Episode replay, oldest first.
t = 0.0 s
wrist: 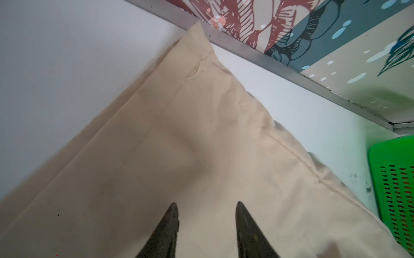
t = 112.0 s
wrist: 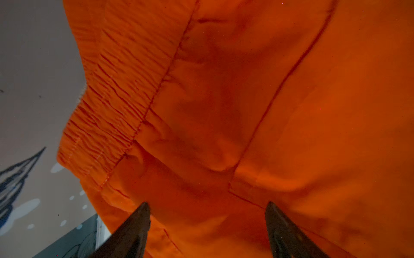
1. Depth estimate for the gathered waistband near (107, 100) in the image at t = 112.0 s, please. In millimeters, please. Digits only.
104
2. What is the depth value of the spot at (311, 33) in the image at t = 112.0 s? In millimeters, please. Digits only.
82
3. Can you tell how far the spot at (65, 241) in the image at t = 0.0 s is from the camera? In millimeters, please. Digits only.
76
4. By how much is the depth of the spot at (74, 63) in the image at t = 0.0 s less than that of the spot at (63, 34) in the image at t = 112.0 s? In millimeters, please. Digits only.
89
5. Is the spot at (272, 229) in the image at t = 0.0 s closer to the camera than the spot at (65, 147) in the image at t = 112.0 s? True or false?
False
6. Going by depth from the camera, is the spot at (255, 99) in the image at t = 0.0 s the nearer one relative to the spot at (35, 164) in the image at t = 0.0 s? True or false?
False
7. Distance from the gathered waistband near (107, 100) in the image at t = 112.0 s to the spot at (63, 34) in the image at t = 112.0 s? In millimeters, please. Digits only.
154
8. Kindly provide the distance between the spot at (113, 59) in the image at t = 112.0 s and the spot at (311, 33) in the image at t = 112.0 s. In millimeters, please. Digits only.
121
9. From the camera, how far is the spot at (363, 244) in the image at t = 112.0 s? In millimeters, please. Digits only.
99
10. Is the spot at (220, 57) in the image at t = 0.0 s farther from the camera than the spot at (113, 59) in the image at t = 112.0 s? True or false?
True
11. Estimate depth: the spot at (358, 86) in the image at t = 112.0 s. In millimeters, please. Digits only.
85
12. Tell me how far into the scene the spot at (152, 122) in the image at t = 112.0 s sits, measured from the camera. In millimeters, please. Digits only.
109
